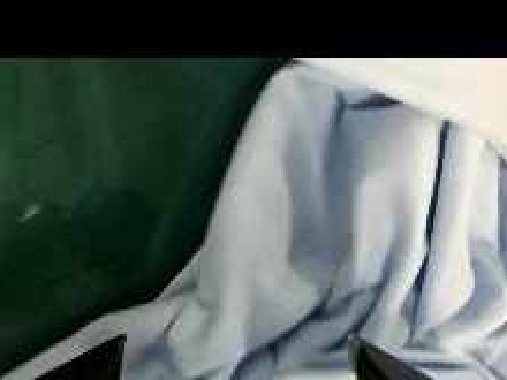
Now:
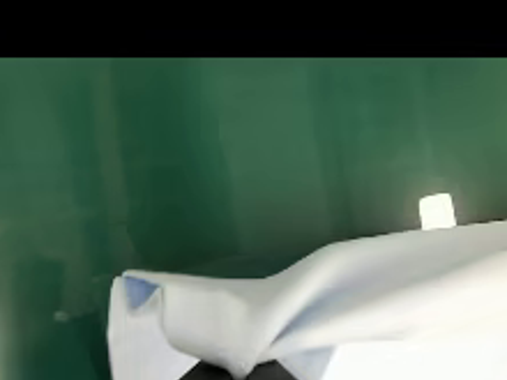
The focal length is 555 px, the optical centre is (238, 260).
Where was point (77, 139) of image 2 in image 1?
out of view
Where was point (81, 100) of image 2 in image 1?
out of view
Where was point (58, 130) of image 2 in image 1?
out of view
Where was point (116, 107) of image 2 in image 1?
out of view
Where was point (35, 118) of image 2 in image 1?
out of view
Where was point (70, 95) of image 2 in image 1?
out of view
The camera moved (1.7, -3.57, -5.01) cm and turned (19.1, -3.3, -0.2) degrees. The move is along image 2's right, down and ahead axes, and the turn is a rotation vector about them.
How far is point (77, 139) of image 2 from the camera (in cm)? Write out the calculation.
In image 1: out of view, so can't triangulate
Depth by eye ≈ 25.2 cm
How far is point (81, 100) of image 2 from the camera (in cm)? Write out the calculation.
In image 1: out of view, so can't triangulate
Depth by eye ≈ 25.3 cm
